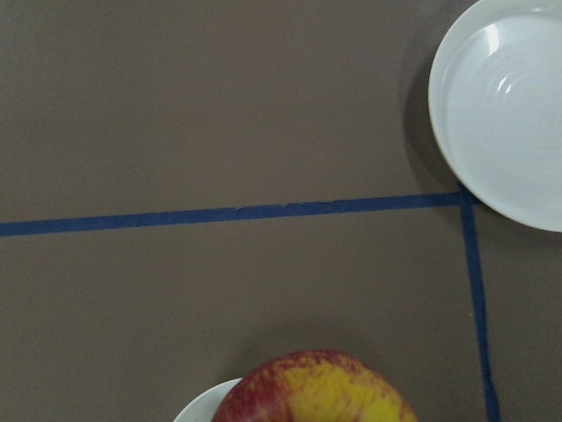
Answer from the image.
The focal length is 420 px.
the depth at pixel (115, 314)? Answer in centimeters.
Approximately 29.9 centimeters.
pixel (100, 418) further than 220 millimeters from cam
Yep.
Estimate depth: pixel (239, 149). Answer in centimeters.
It's about 31.1 centimeters away.
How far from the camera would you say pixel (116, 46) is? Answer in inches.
The camera is 12.4 inches from pixel (116, 46).
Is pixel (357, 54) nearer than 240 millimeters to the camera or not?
Nope.
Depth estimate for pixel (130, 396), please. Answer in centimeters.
Looks like 29.3 centimeters.
